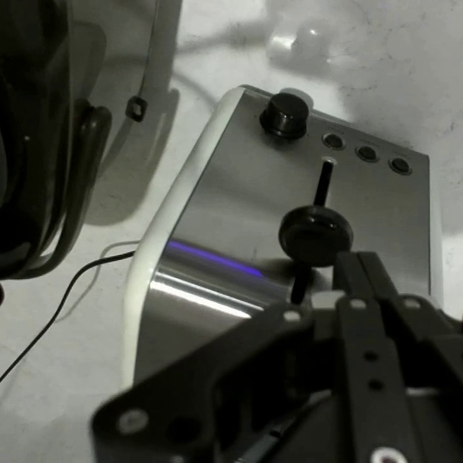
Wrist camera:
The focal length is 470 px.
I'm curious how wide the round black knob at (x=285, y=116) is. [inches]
1.0 in
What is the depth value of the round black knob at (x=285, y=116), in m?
0.275 m
